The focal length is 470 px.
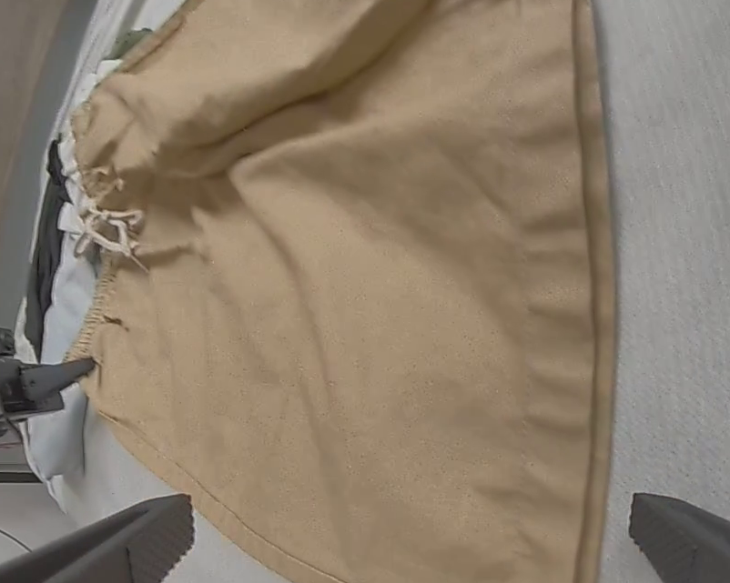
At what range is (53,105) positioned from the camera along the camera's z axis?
3.334 ft

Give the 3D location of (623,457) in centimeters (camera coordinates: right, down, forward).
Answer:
(6.6, 4.4, 10.9)

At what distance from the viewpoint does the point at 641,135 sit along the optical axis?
111 mm

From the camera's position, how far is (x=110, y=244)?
1.265ft

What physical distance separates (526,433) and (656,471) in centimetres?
3.9

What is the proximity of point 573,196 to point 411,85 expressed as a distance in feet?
0.300

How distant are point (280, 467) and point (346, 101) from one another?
0.171 meters

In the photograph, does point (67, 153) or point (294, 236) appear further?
point (67, 153)

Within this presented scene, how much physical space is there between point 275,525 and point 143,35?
0.561m

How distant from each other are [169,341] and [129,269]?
11.5 centimetres

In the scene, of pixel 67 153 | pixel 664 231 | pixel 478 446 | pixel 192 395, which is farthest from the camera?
pixel 67 153

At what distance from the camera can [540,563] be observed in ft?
0.398

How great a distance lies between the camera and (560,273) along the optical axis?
124mm

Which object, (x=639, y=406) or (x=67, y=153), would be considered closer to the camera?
(x=639, y=406)

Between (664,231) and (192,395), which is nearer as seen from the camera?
(664,231)

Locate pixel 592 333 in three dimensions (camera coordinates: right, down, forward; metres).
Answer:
(0.060, 0.012, 0.117)

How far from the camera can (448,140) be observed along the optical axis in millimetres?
154

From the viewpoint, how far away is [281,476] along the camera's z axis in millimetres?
215

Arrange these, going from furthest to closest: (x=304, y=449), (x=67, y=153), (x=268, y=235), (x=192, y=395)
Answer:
(x=67, y=153) → (x=192, y=395) → (x=268, y=235) → (x=304, y=449)

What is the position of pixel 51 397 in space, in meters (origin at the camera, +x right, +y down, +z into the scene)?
(-0.288, 0.099, 0.389)

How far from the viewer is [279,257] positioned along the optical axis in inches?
9.29

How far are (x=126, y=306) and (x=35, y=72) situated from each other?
98.9 centimetres

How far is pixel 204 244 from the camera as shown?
0.293m
